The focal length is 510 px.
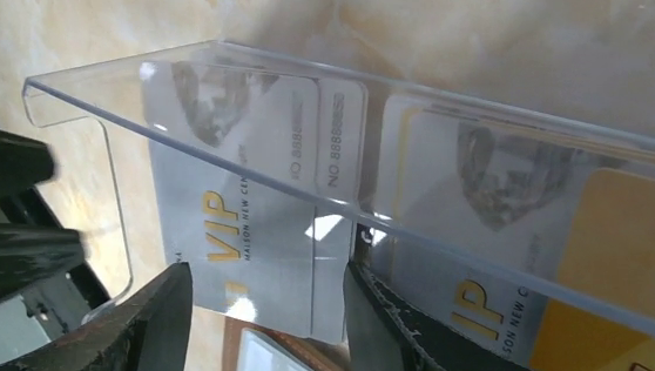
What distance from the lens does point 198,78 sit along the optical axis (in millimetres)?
141

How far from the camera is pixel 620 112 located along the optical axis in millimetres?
103

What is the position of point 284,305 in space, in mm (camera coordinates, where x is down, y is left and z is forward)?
(39, 14, 161)

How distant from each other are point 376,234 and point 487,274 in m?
0.03

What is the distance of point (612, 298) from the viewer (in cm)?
10.1

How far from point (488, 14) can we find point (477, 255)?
0.169 feet

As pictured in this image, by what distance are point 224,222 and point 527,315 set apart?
3.42 inches

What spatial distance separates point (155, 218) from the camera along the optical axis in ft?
0.76

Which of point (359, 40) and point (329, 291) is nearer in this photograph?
point (359, 40)

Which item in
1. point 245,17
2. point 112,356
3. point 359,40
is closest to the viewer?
point 112,356

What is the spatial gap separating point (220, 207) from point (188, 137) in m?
0.02

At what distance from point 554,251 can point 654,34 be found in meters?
0.04

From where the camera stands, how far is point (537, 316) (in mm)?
114

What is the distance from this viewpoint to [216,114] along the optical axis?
138 mm

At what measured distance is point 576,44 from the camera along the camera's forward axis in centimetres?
10.3

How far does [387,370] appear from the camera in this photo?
0.09 metres

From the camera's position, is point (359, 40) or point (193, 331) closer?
point (359, 40)

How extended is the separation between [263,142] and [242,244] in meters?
0.04

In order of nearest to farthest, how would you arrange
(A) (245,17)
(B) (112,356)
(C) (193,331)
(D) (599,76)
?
(B) (112,356), (D) (599,76), (A) (245,17), (C) (193,331)

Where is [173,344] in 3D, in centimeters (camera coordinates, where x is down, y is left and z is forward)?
(3.7, 3.6, 11.5)

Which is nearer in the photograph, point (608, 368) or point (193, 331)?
point (608, 368)

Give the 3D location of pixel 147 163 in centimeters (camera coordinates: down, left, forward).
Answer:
(-1.0, 8.0, 21.9)

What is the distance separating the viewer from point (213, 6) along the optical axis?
15.9 centimetres
